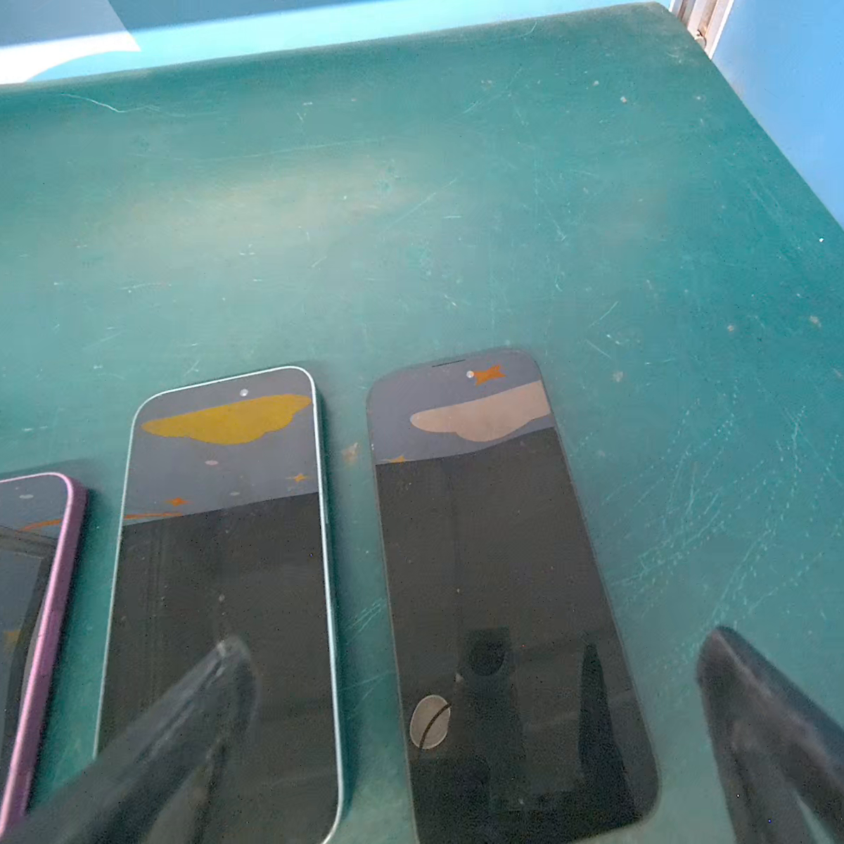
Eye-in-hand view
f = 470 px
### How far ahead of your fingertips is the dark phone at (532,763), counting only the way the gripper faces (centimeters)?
1.5 cm

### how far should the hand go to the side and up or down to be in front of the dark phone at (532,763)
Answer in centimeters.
Right by 2.0 cm and down by 6.6 cm

